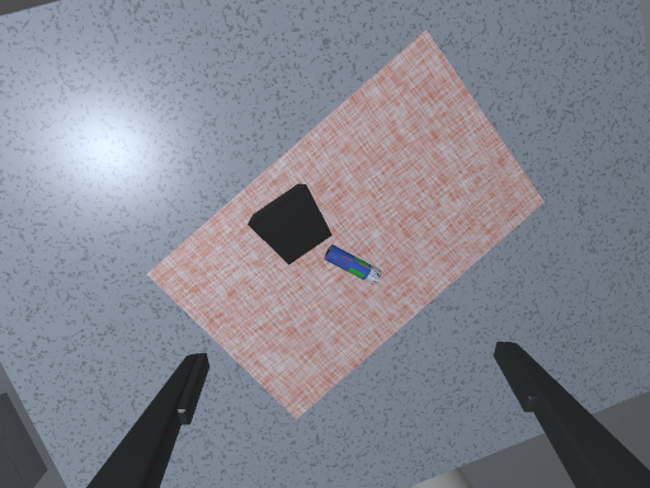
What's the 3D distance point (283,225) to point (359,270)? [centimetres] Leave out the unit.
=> 12
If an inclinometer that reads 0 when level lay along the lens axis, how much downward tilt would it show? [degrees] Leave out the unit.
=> 78
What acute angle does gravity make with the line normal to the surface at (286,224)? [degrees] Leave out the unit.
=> 55
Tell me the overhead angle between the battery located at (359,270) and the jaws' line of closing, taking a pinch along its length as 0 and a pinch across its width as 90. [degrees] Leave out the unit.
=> 31
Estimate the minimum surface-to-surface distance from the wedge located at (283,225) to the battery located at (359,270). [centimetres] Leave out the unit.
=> 1
